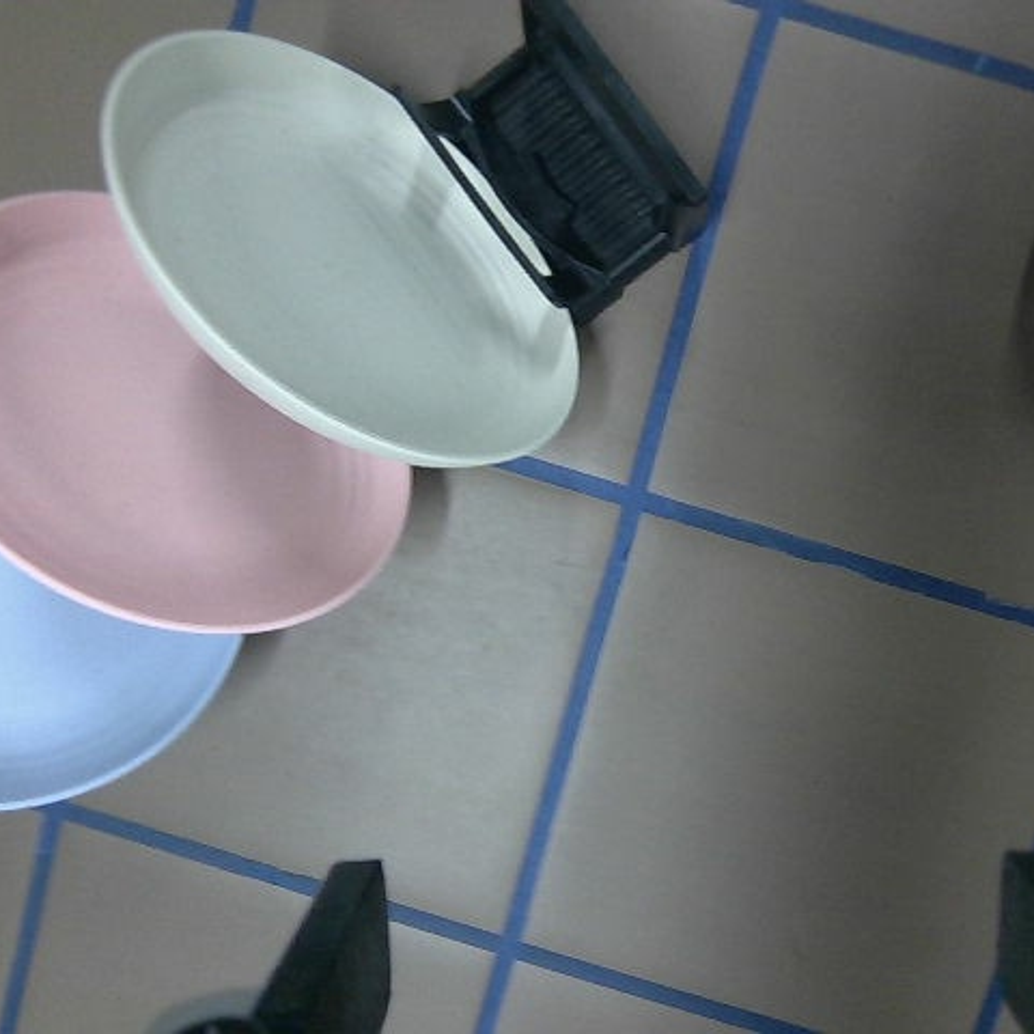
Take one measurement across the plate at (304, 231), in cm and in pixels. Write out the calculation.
True size ≈ 18.8 cm
Opposite edges: (155, 41), (488, 462)
Size in the image = √((488 − 155)² + (462 − 41)²) = 537 px
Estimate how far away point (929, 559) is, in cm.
48.6
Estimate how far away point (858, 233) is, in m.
0.47
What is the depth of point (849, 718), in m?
0.49
